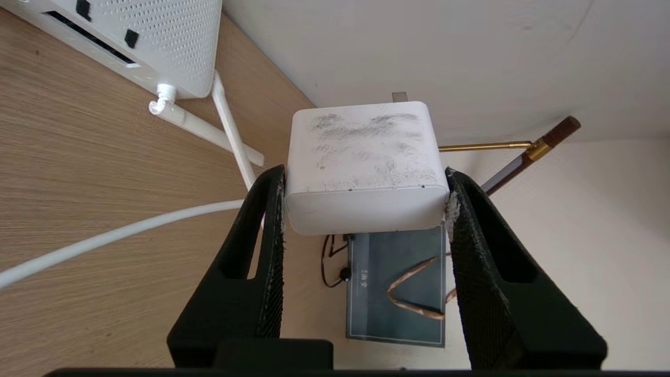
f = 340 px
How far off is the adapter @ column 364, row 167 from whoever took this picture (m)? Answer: 0.125 metres
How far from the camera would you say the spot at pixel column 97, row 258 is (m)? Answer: 0.215 metres
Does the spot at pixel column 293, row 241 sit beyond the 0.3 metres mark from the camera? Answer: Yes
